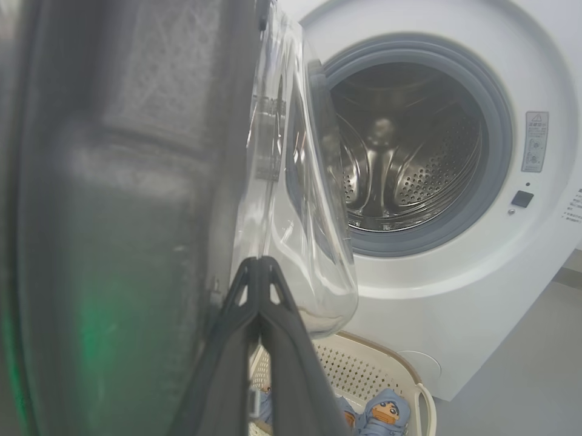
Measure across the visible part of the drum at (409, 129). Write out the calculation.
True size ≈ 24.9 cm
Edge pixels: (403, 62), (420, 225)
Size in pixels = √((420 − 403)² + (225 − 62)²) = 164 px
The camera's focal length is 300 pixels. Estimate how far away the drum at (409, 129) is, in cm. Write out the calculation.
Distance from the camera = focal length × true size / size in pixels = 300 × 24.9 / 164 = 45.5 cm
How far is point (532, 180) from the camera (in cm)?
39.5
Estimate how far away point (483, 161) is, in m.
0.41
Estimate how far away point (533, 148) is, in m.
0.38
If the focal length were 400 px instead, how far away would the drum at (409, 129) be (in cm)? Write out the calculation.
Distance from the camera = focal length × true size / size in pixels = 400 × 24.9 / 164 = 60.7 cm
